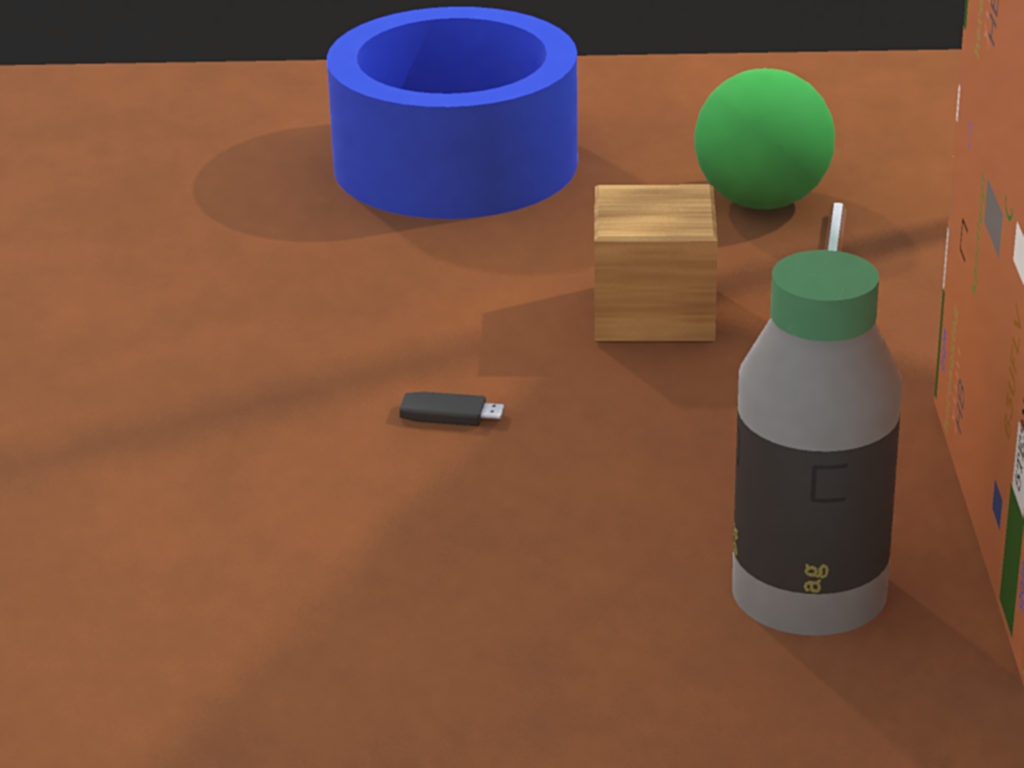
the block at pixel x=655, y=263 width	43 mm
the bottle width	46 mm
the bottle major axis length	115 mm
